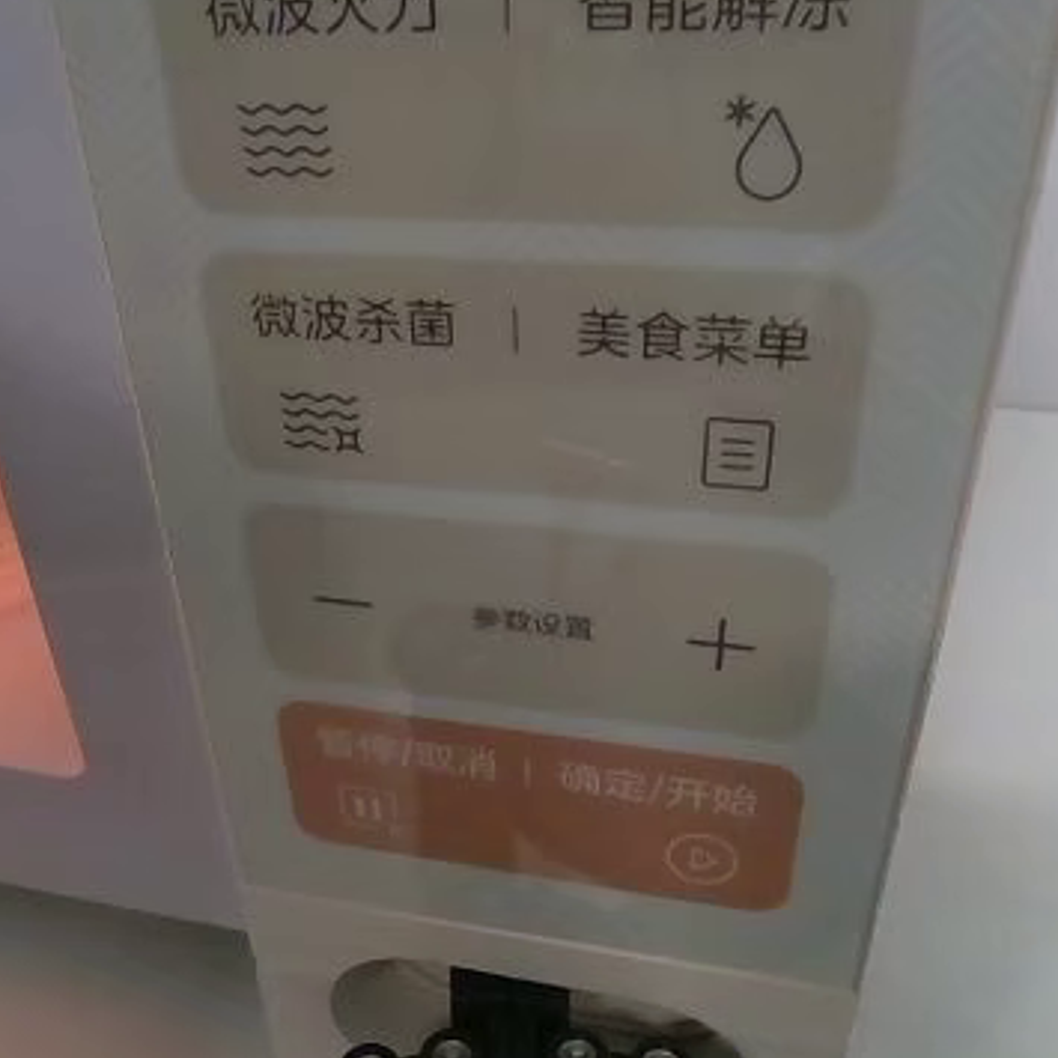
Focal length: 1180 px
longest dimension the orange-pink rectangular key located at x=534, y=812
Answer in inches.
2.3 in
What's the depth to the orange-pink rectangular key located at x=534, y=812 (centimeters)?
13.3 cm
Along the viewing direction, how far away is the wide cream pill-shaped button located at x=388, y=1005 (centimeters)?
16.9 cm
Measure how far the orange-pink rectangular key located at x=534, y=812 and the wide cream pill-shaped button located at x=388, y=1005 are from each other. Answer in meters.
0.054 m
